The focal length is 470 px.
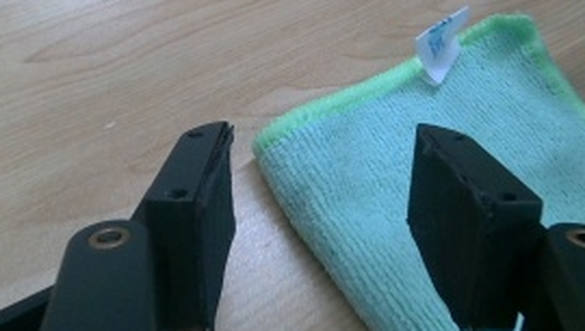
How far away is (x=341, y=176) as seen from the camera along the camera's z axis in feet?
0.457

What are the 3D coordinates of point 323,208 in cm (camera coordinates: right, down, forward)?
(0.9, 1.3, 13.6)

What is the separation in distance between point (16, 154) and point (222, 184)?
8.8cm

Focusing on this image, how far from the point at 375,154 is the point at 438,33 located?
4.8 centimetres

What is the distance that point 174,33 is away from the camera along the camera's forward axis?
17.4cm

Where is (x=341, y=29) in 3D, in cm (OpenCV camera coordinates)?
(2.0, -5.5, 19.0)

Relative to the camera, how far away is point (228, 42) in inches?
6.96

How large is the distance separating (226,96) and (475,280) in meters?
0.112

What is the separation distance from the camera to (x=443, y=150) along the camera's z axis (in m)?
0.091

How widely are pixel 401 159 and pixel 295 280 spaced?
2.03 inches

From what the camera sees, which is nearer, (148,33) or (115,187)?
(115,187)

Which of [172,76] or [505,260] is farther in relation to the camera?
[172,76]

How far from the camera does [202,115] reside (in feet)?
0.522

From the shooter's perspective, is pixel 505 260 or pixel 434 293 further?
pixel 434 293

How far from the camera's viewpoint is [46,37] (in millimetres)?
163

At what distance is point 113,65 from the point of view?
0.162m

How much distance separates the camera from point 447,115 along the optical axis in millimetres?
167

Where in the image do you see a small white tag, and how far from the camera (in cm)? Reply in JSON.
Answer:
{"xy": [440, 44], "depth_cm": 16.2}

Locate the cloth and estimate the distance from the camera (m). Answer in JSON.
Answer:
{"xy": [358, 195], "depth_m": 0.136}
